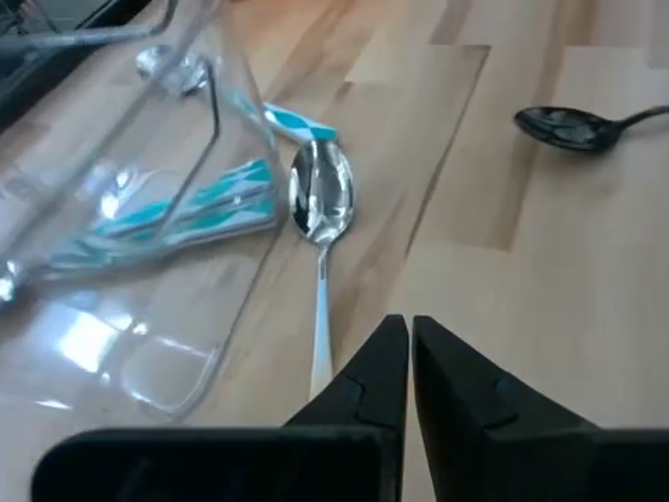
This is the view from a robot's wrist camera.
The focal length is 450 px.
In three-dimensional space, how far apart are the surface at <39, 234> and the surface at <248, 32> (millimetres)? Roughly is fine. 222 millimeters
Is distance camera to the surface at <165, 149> smaller than 740 millimeters? Answer yes or no. yes
Which is the more faraway one, the surface at <213, 236> or the surface at <248, 32>? the surface at <248, 32>
how far away is the surface at <654, 191> from the camera in this shot
[millimetres] Roughly is fine. 190 millimeters
Straight-line distance, the surface at <213, 236> to the surface at <654, 191> (millimetres)? Roughly is fine. 208 millimeters
